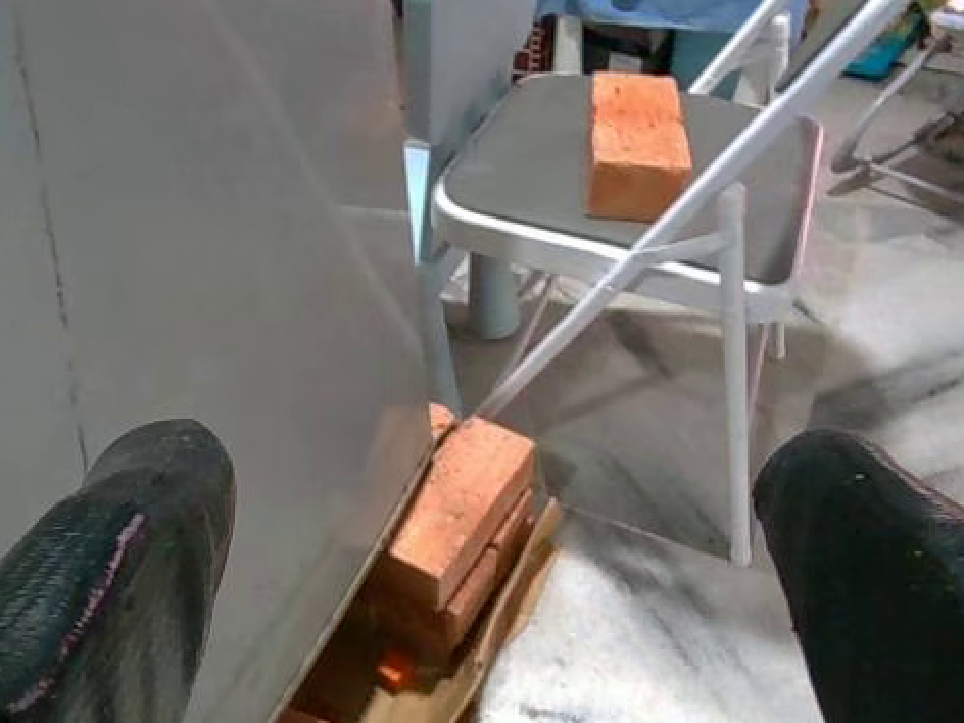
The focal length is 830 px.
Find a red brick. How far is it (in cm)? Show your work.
Location: (642, 166)
Opposite edges: (592, 146), (690, 149)
Apparent size = sqrt((690 - 592)**2 + (149 - 146)**2) = 98 px
Physical size ~ 9.2 cm
Depth = focal length * physical size / apparent size = 830 * 9.2 / 98 = 77.9 cm
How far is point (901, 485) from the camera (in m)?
0.082
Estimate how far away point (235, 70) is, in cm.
40.9
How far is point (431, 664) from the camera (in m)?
0.856
